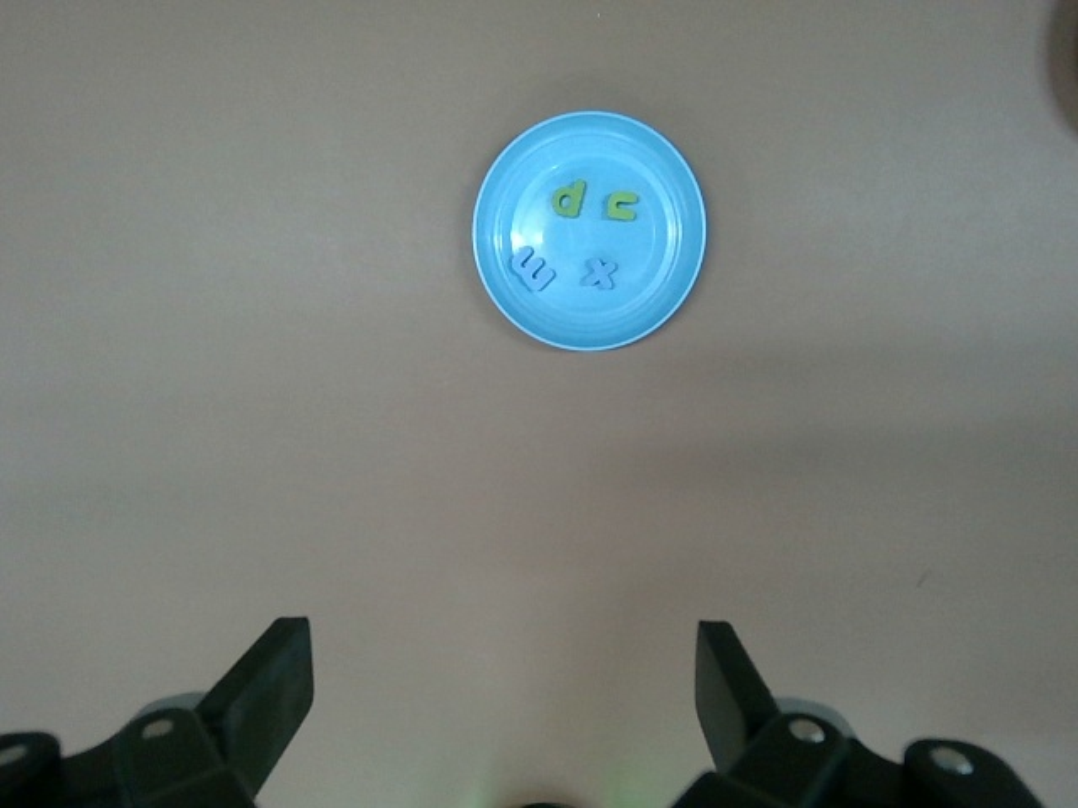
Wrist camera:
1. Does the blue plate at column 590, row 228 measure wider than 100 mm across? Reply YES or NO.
YES.
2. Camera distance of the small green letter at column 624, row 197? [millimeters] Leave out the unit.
569
